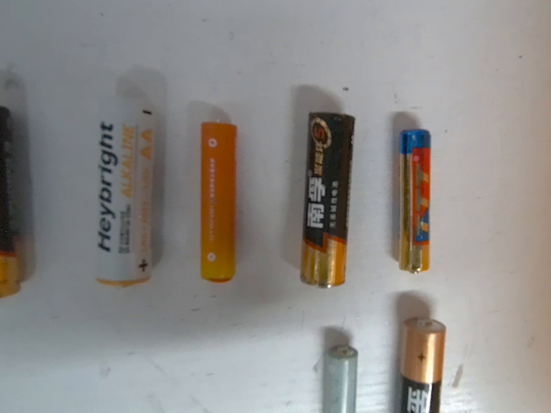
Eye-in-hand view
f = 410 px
point (298, 356) z distance from camera:
13.5 centimeters.
measured distance point (335, 229) to point (298, 356):
4.4 centimeters.
Euclidean distance point (126, 65) to point (338, 161):
6.7 centimeters.
